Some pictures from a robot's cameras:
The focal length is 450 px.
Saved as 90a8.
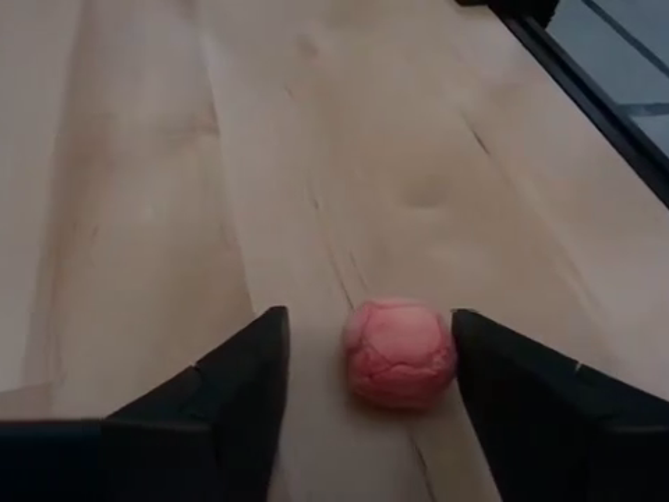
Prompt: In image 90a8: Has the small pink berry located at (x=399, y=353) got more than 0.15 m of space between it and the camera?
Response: No.

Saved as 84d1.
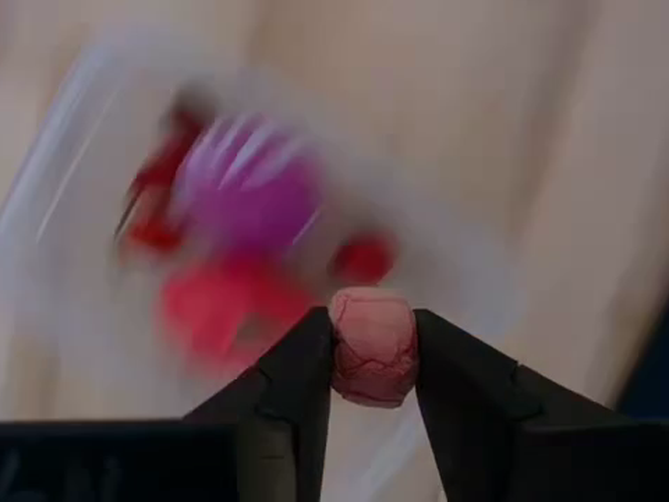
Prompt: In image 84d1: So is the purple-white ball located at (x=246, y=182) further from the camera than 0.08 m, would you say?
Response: Yes.

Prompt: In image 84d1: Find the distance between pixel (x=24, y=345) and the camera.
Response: ~0.220 m.

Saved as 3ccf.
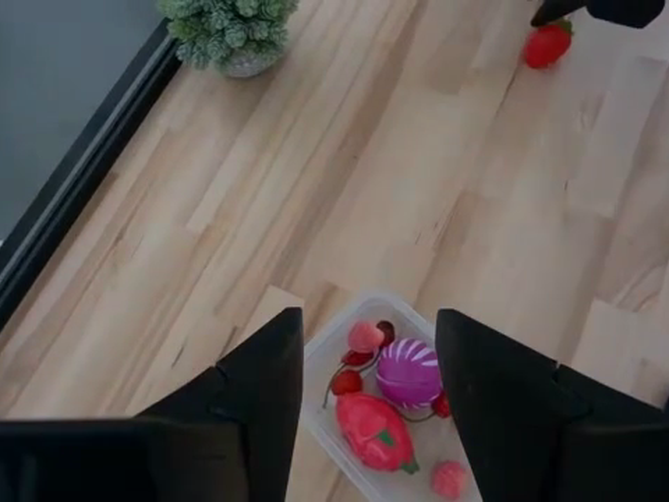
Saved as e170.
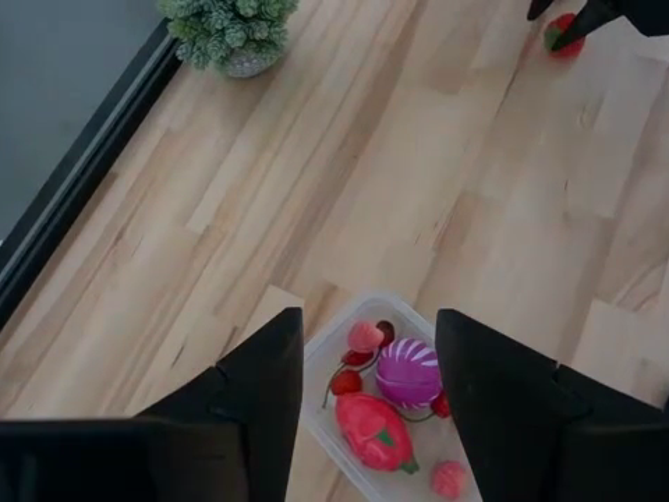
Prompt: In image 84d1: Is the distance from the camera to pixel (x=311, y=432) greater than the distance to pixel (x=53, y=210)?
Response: No.

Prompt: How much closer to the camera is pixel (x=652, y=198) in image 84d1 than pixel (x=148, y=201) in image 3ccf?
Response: 0.309 m.

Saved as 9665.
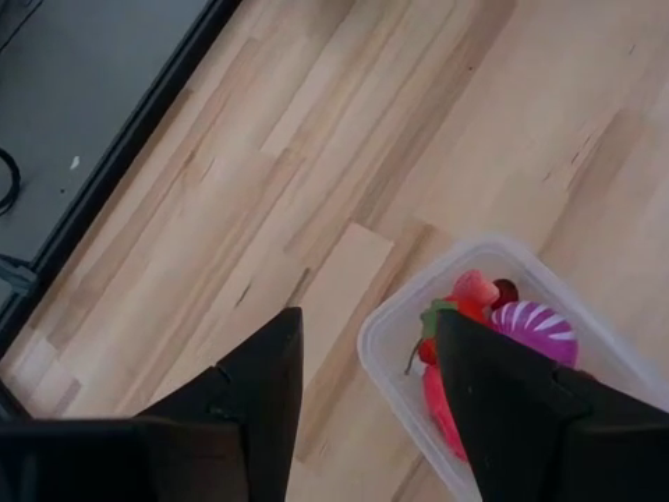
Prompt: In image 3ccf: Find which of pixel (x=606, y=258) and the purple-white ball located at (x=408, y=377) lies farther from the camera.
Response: Pixel (x=606, y=258).

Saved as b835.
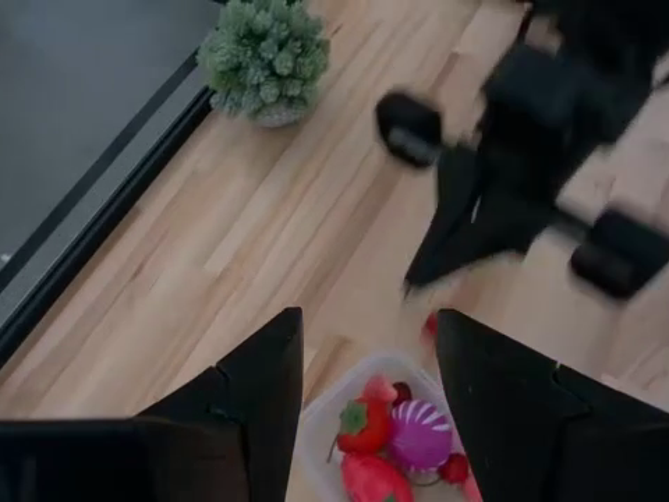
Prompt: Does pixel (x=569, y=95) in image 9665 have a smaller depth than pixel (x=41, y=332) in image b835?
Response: Yes.

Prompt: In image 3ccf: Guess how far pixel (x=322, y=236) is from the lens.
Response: ~0.455 m.

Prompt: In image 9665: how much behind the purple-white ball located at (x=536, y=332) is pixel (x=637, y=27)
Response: ~0.087 m.

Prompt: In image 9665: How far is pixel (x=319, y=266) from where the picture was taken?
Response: ~0.366 m.

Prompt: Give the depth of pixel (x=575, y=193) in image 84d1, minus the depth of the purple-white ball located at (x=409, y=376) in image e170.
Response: -0.149 m.

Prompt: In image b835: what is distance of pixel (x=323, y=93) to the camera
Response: ~0.591 m.

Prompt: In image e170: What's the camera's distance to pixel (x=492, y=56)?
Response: ~0.505 m.

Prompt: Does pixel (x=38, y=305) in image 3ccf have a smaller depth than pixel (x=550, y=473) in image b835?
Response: No.

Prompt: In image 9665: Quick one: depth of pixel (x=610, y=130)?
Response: ~0.328 m.

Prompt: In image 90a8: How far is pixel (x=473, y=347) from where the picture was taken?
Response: ~0.091 m.

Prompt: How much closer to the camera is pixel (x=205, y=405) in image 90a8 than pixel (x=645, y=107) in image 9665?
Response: 0.263 m.

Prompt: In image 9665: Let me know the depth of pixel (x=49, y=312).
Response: ~0.439 m.

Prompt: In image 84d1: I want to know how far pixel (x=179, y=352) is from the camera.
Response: ~0.216 m.

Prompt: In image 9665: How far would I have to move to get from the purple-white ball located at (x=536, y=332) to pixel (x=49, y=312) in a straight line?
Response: ~0.436 m.

